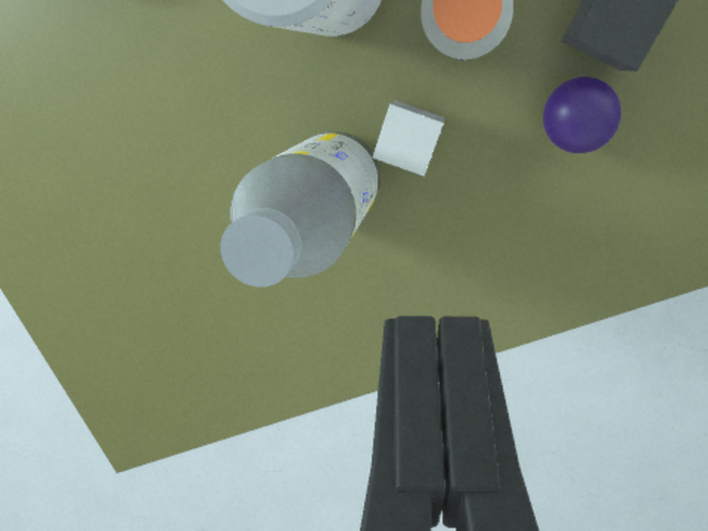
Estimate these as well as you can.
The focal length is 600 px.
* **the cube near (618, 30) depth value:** 31cm
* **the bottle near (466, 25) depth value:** 26cm
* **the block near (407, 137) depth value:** 35cm
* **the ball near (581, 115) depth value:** 32cm
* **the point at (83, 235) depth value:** 44cm
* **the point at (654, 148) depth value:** 36cm
